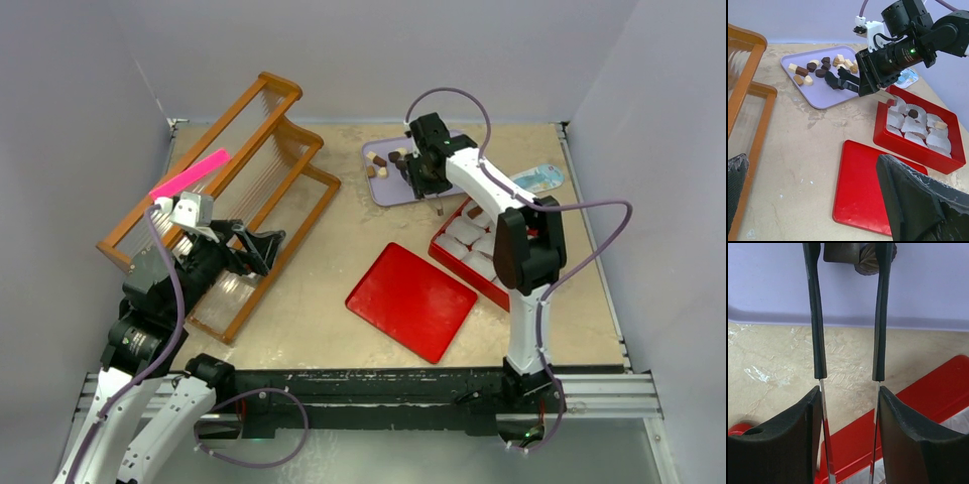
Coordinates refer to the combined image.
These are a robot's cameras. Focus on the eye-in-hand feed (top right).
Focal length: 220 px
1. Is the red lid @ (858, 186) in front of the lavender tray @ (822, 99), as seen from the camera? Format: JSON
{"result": true}
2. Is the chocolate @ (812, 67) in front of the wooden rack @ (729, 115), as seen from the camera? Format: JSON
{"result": false}
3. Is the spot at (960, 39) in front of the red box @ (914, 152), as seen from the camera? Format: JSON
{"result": true}
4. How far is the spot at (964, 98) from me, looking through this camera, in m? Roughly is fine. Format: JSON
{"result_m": 0.84}
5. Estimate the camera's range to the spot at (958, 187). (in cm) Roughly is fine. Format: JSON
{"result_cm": 63}
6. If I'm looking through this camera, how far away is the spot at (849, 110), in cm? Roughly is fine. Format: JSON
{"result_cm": 64}
